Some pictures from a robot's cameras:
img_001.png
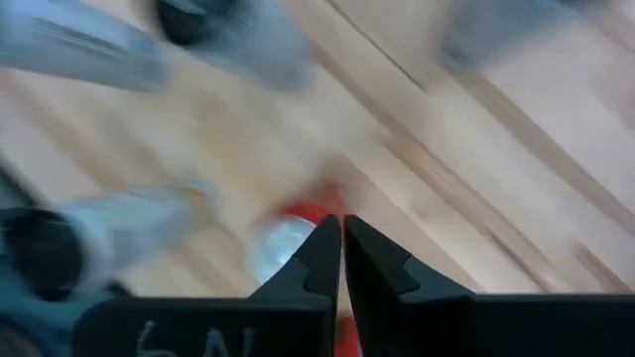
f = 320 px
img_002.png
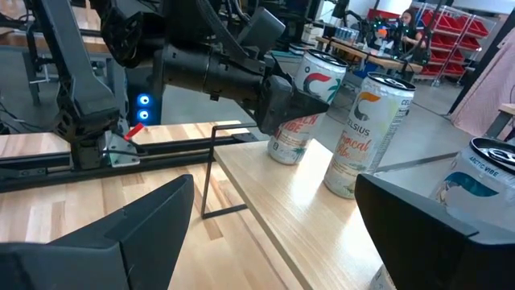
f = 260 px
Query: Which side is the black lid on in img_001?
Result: left
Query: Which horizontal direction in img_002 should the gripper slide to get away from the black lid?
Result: left
